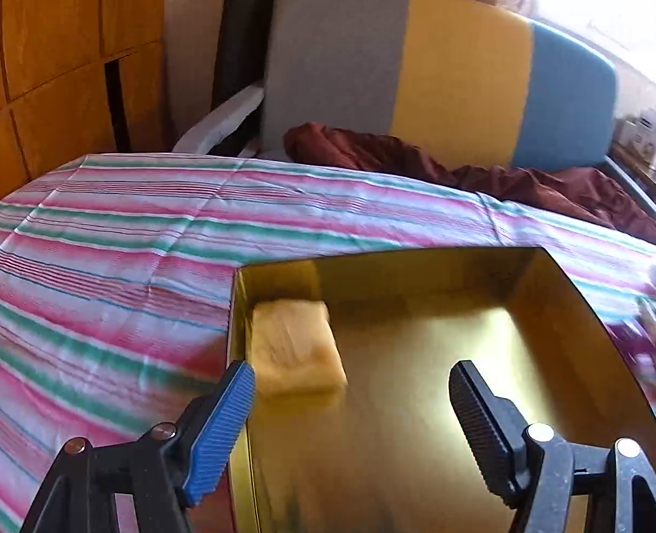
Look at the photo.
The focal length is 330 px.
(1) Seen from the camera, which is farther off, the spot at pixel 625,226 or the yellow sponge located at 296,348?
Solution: the spot at pixel 625,226
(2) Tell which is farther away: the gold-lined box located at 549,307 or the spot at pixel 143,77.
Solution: the spot at pixel 143,77
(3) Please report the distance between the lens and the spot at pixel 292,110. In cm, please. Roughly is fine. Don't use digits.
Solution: eighty-six centimetres
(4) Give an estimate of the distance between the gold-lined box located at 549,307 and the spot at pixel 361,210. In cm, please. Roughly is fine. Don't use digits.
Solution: twenty-three centimetres
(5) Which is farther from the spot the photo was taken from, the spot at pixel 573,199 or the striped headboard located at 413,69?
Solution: the striped headboard located at 413,69
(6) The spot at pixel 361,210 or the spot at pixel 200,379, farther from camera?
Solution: the spot at pixel 361,210
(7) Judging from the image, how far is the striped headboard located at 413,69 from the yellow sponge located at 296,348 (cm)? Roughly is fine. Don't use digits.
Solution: eighty-four centimetres
